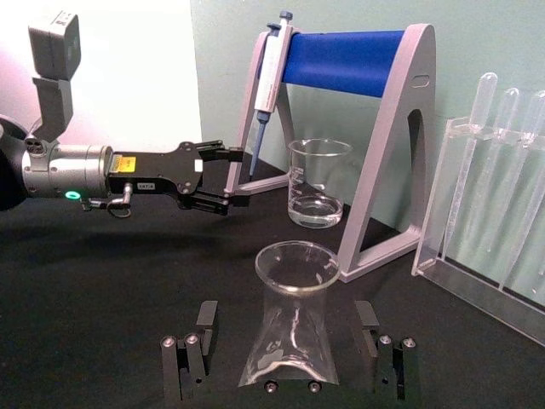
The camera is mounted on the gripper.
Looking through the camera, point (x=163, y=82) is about 968 millimetres away.
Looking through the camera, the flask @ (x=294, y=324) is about 172 millimetres away.
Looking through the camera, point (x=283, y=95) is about 569 millimetres away.
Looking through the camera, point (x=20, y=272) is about 401 millimetres away.
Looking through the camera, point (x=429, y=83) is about 346 millimetres away.
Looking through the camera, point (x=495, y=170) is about 368 millimetres away.
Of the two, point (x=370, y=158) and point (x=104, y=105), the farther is point (x=104, y=105).
